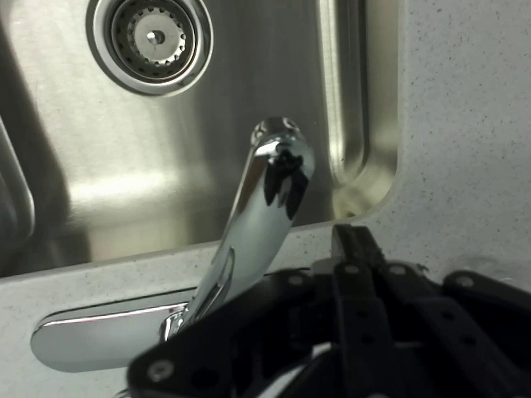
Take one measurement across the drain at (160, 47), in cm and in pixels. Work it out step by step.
Real span ~ 11.8 cm
Opposite edges: (92, 47), (211, 47)
Span in pixels = 211 - 92 = 119 px
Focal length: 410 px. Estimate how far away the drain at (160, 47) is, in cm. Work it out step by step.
Depth = focal length * real span / span in pixels = 410 * 11.8 / 119 = 40.7 cm
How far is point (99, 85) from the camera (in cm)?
42.0
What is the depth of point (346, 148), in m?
0.447
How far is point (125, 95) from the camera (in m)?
0.428
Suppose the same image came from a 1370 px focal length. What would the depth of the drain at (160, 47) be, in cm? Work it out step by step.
Depth = focal length * real span / span in pixels = 1370 * 11.8 / 119 = 135.8 cm
